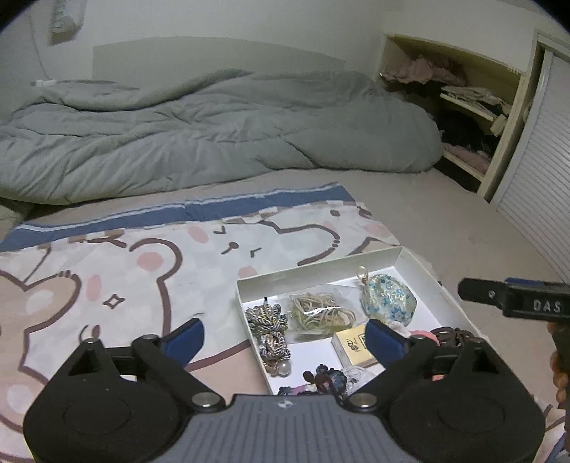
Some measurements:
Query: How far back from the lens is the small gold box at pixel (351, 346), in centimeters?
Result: The distance between the lens and the small gold box at pixel (351, 346) is 32.0 centimeters.
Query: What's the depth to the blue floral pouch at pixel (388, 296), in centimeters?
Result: The blue floral pouch at pixel (388, 296) has a depth from the camera of 39.5 centimeters.
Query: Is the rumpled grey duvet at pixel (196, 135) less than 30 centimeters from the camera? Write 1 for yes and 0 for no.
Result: 0
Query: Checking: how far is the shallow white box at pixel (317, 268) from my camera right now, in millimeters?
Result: Looking through the camera, the shallow white box at pixel (317, 268) is about 407 millimeters away.
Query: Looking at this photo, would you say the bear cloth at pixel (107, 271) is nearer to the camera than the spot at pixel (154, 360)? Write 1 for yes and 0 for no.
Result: 0
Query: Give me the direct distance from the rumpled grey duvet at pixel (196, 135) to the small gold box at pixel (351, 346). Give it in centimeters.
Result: Taking depth into account, the rumpled grey duvet at pixel (196, 135) and the small gold box at pixel (351, 346) are 62.7 centimeters apart.
